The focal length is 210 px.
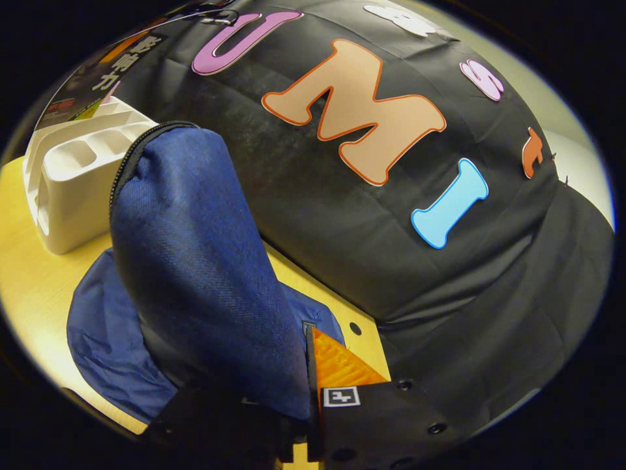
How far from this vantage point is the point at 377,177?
17.26 inches

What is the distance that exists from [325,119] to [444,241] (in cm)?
48.1

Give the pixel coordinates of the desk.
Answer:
(28,275)

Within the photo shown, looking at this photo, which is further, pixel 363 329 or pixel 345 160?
pixel 363 329

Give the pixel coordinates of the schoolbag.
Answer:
(198, 261)

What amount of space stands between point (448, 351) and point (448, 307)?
204mm

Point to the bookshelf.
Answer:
[71,176]

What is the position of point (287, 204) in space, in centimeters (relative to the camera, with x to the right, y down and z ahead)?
(-5.6, -7.8, 46.4)

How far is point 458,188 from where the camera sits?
1.508 ft

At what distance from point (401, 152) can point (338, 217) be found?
227 mm

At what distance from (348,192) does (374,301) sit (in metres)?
0.383

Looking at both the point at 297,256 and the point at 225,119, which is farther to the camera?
the point at 297,256

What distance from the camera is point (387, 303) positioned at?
23.86 inches

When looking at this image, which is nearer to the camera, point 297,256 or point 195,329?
point 195,329

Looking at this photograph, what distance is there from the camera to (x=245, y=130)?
38.2 cm

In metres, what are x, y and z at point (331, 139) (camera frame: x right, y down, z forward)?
(0.040, -0.226, 0.395)

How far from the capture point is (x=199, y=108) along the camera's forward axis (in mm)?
347

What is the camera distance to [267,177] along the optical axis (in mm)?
435

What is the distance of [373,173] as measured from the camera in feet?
1.427

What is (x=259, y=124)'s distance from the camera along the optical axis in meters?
0.376

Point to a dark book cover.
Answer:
(100,78)
